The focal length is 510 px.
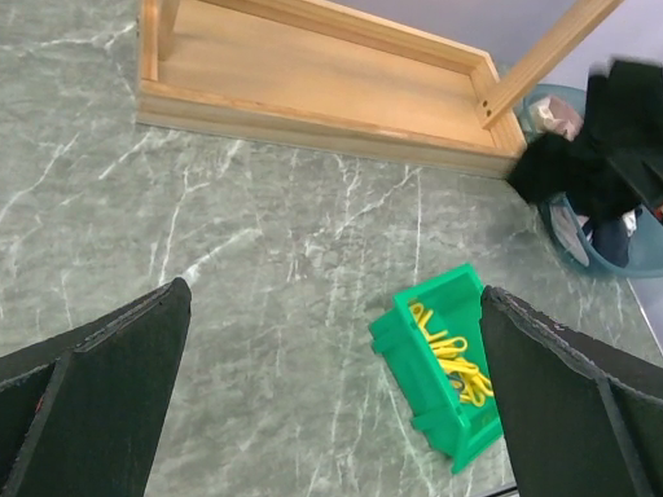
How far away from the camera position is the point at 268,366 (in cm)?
49.8

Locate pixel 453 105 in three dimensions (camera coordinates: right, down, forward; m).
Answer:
(0.204, -0.238, 0.830)

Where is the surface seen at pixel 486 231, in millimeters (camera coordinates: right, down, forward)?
(226, -26, 729)

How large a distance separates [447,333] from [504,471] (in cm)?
16.3

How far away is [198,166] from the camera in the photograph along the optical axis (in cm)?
56.8

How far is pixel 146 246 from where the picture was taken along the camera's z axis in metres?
0.501

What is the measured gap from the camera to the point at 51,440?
86 millimetres

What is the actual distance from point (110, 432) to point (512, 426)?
9.0 cm

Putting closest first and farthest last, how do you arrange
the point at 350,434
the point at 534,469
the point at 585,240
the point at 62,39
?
the point at 534,469
the point at 350,434
the point at 62,39
the point at 585,240

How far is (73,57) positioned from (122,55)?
0.053m

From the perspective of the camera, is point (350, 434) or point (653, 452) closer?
point (653, 452)

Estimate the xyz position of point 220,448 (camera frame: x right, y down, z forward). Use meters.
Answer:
(-0.096, 0.174, 0.447)

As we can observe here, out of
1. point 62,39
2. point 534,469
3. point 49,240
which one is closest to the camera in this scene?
point 534,469

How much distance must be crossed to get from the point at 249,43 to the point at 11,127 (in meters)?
0.316

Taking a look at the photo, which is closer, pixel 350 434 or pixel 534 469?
pixel 534 469

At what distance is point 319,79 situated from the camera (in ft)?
2.335

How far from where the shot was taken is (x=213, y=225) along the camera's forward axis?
1.776 feet

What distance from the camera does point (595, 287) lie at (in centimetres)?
78.4

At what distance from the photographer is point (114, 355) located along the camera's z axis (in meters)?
0.107

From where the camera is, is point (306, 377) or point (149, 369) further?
point (306, 377)

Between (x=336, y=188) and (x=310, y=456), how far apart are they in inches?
12.45

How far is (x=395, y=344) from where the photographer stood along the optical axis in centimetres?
53.2

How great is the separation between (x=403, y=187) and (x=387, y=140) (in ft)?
0.231
